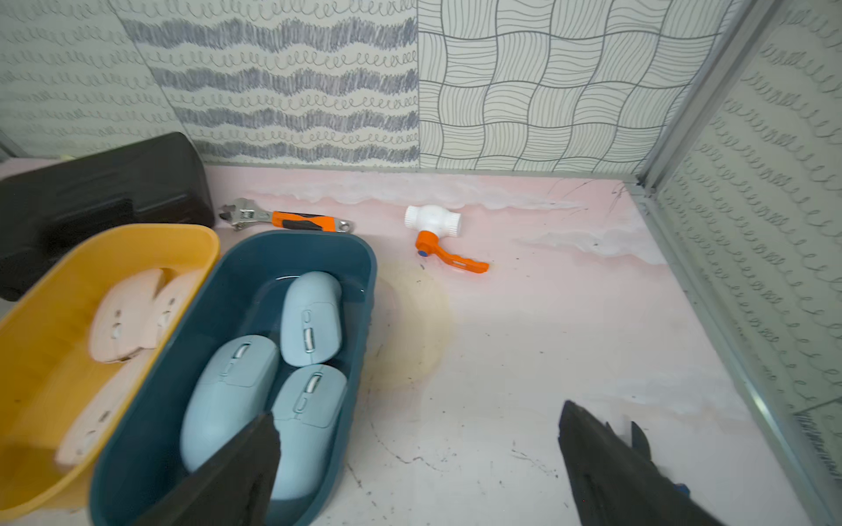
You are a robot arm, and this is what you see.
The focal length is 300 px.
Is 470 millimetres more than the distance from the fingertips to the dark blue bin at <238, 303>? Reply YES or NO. YES.
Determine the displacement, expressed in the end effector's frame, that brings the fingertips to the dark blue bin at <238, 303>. 196 millimetres to the left, 97 millimetres down and 202 millimetres forward.
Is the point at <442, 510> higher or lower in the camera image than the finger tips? Lower.
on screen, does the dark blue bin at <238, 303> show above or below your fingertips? Above.
